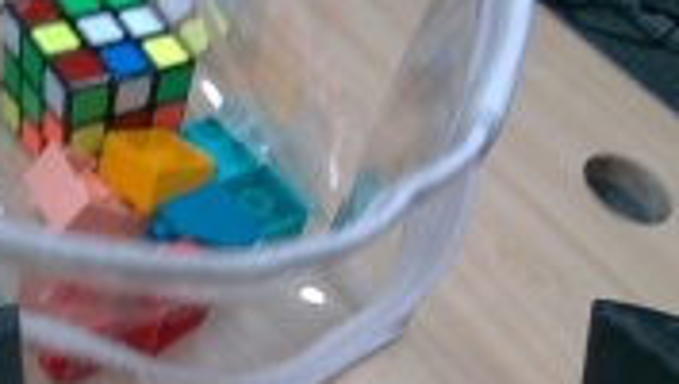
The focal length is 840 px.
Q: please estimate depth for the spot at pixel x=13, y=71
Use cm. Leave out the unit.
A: 32.6
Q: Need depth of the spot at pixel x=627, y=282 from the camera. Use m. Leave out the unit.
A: 0.407
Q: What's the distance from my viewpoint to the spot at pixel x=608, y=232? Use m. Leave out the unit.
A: 0.427
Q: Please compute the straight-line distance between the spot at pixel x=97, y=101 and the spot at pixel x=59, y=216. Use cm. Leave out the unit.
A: 4.6
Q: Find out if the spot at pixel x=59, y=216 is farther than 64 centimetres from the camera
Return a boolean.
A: False
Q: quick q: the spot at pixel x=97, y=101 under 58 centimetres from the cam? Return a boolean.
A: True
